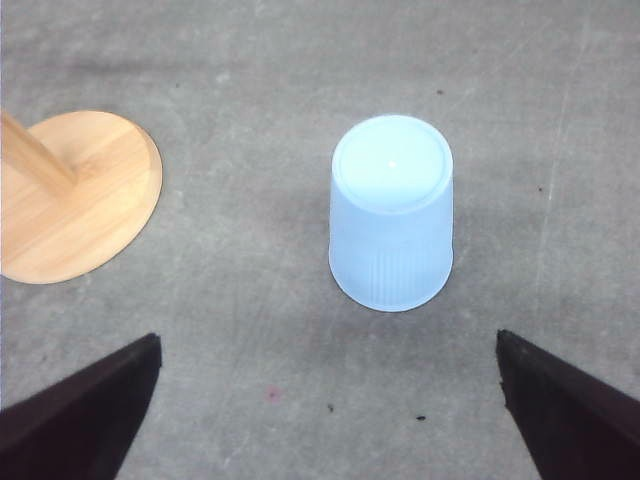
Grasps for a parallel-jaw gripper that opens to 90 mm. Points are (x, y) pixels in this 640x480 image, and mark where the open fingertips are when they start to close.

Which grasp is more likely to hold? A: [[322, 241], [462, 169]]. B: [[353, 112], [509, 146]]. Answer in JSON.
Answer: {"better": "A", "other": "misses"}

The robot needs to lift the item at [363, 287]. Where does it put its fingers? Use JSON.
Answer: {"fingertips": [[313, 206], [471, 211]]}

